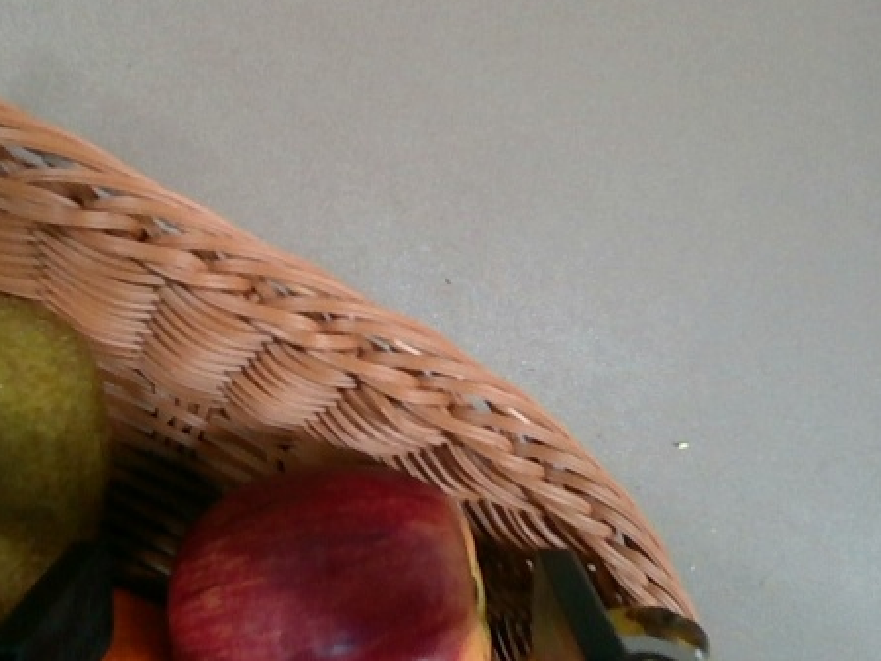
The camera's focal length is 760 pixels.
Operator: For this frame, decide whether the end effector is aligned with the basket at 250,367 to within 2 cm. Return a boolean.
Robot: false
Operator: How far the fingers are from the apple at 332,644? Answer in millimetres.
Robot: Roughly 30 mm.
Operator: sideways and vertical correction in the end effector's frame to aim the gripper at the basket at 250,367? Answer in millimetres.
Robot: The gripper should go 16 mm left and 49 mm up.
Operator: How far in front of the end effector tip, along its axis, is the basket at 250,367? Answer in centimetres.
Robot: It's 0.5 cm.
